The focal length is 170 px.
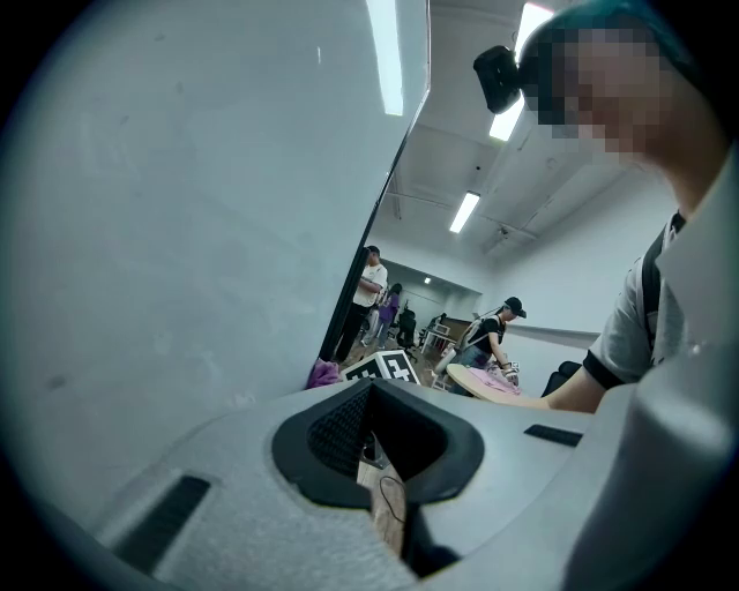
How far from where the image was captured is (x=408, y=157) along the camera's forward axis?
96.17 inches

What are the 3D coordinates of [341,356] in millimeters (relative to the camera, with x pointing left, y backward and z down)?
(387, -2314, 900)

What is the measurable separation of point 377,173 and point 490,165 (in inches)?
112.87

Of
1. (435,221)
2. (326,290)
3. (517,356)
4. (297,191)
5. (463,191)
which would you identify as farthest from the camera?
(435,221)

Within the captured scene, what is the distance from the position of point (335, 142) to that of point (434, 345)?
5185 mm

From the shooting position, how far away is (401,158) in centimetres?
253.3

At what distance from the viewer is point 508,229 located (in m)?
2.598

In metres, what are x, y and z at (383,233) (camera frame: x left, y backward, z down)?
(-0.390, -4.450, -1.523)

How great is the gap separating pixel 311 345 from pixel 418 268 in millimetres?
4238

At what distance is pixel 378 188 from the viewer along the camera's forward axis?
0.994 ft

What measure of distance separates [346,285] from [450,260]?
4.356 metres

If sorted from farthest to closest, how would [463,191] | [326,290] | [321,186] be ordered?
[463,191]
[326,290]
[321,186]

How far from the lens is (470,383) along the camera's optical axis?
1042 millimetres

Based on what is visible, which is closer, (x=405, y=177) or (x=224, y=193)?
(x=224, y=193)

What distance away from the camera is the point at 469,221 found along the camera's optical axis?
322.4 centimetres

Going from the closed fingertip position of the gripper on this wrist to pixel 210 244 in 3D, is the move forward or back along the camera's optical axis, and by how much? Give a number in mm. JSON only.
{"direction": "back", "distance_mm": 22}

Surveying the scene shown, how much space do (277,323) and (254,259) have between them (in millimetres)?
86

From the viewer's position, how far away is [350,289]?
33.7 cm

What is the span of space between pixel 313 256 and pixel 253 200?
101 millimetres

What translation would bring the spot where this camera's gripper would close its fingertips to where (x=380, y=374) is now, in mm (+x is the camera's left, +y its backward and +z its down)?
(-7, -102, 55)

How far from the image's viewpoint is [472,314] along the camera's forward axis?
4.194 meters

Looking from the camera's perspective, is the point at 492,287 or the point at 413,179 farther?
the point at 492,287

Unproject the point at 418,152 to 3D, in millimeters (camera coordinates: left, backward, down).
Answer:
(-782, -2275, -2196)

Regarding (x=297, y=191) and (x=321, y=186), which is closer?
(x=297, y=191)

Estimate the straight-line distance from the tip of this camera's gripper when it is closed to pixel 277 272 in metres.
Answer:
0.128

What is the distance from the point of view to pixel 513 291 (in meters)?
2.779

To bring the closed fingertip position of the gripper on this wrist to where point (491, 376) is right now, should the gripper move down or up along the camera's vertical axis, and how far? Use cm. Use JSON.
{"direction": "down", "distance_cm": 72.7}
